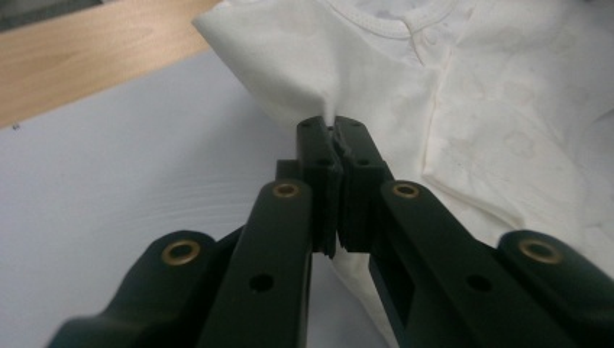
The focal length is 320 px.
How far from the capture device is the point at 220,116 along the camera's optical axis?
170 mm

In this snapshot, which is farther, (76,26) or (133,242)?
(76,26)

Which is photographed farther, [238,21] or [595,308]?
[238,21]

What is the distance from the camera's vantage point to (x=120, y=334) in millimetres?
44

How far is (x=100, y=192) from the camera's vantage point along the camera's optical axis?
0.467 ft

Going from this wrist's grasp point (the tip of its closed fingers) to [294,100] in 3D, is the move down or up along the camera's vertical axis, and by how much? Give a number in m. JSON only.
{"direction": "up", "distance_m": 0.024}

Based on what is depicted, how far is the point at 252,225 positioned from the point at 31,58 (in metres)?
0.227

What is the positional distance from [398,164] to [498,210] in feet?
0.174

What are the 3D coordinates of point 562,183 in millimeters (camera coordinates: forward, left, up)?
(166, -136, -5)

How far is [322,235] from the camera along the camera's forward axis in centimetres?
9.1

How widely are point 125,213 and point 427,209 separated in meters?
0.128

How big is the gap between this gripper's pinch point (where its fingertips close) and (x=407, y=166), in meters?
0.058

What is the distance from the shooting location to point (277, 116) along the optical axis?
0.133 metres

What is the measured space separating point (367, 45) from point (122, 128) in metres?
0.128

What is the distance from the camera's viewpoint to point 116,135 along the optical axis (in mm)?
157

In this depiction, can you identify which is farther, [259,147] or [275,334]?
[259,147]

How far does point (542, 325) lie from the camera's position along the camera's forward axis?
0.153 ft

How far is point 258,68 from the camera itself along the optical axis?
117 mm

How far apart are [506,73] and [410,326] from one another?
18.0 centimetres

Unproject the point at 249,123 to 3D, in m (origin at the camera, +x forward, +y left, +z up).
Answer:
(0.169, 0.031, 0.027)

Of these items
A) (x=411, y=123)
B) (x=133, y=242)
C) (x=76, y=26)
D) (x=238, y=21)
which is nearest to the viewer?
(x=238, y=21)

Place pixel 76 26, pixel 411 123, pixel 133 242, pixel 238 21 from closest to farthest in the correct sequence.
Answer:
1. pixel 238 21
2. pixel 133 242
3. pixel 411 123
4. pixel 76 26

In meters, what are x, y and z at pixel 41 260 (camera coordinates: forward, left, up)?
(0.126, 0.108, -0.035)

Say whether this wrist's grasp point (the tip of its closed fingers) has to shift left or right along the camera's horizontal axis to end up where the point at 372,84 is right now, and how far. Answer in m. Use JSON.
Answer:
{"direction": "right", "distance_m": 0.026}

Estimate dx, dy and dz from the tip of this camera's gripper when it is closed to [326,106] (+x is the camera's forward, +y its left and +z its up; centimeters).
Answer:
(1.5, -0.3, 2.2)

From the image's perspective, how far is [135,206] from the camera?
14.1cm

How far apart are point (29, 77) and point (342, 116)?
0.648 feet
